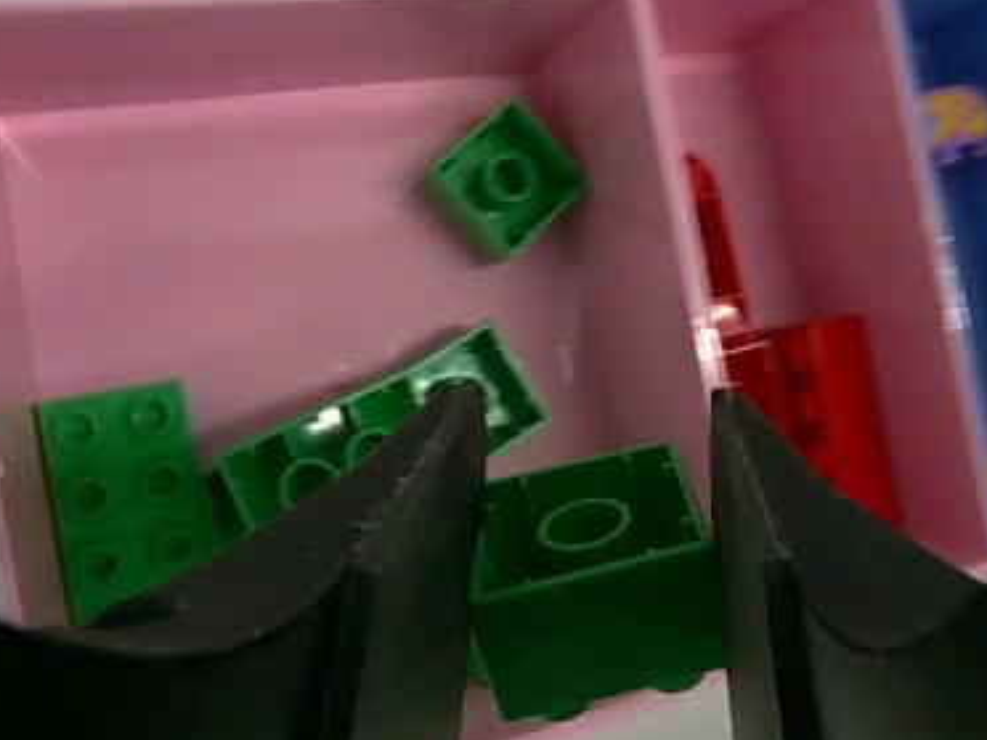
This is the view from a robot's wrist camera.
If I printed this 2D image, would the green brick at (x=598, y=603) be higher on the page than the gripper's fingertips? no
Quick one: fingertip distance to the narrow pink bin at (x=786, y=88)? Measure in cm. 20.2
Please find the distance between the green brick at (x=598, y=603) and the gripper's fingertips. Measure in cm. 3.0
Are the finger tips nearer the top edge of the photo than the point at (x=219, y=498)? yes
